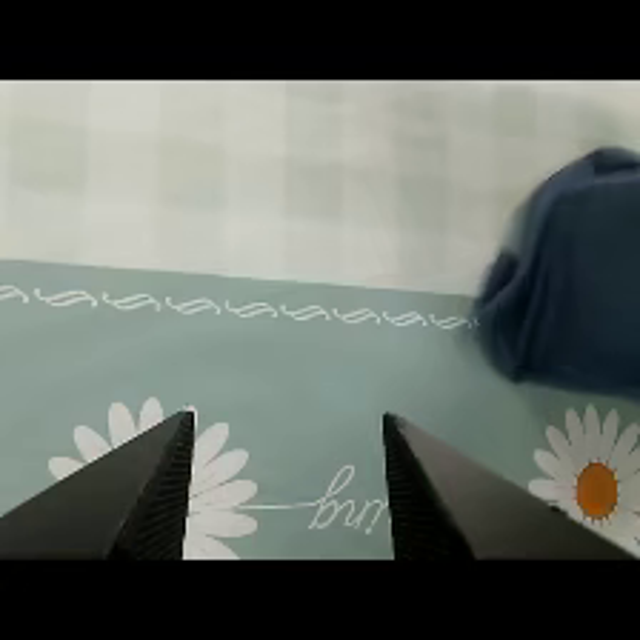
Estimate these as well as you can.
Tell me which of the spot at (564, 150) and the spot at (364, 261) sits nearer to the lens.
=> The spot at (364, 261).
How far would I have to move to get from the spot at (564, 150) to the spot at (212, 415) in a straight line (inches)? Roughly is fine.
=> 13 inches.
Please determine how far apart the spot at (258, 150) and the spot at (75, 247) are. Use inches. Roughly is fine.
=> 5 inches.
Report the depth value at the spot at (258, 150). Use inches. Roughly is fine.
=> 17 inches.
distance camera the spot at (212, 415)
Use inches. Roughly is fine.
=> 15 inches.
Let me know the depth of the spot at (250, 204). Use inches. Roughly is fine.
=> 16 inches.
